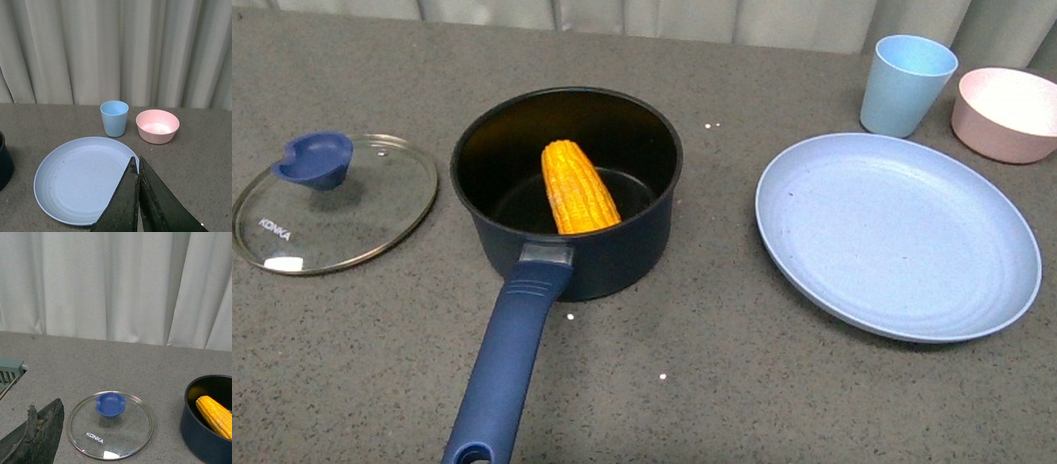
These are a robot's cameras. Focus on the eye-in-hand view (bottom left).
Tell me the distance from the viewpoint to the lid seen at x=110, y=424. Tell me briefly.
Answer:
Seen from the camera, the lid seen at x=110, y=424 lies at a depth of 447 millimeters.
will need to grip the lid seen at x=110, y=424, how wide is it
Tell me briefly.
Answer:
To fit around the lid seen at x=110, y=424, the fingers should spread 168 millimeters.
